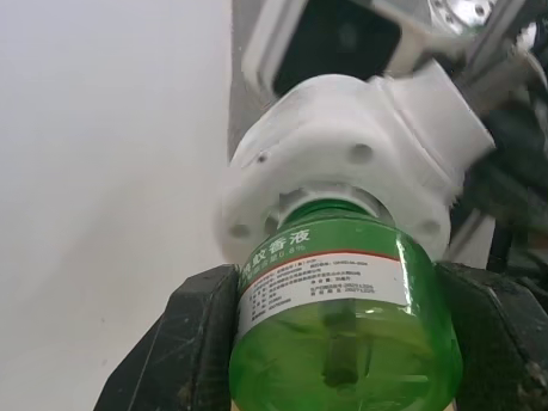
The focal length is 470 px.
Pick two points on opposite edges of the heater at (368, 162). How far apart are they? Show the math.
Real size ≈ 6.6 cm
Edges: (229, 165), (475, 161)
Apparent size = sqrt((475 - 229)^2 + (165 - 161)^2) = 246 px
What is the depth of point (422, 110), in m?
0.120
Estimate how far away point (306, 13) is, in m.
0.137
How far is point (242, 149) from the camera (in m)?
0.129
